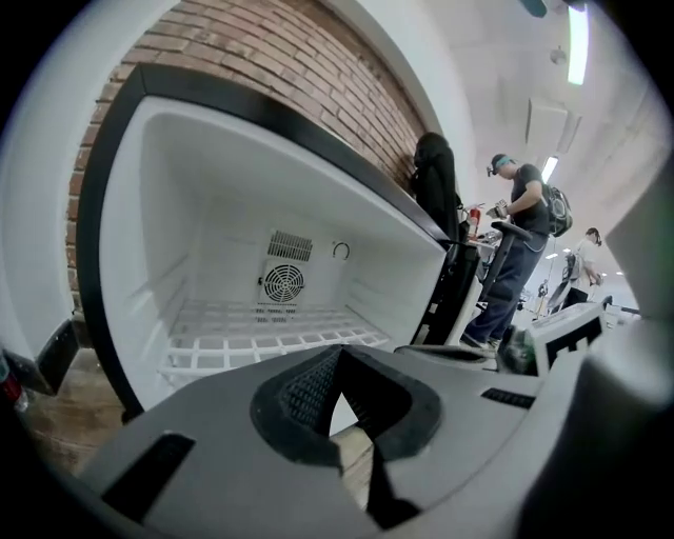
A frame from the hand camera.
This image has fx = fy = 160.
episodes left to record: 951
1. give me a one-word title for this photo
Workspace
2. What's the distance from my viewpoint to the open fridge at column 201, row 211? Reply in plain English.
Seen from the camera, the open fridge at column 201, row 211 lies at a depth of 20.7 cm.
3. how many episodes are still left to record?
951 episodes
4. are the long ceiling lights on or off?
The ceiling lights are on.
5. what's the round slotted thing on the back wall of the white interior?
a fan grille
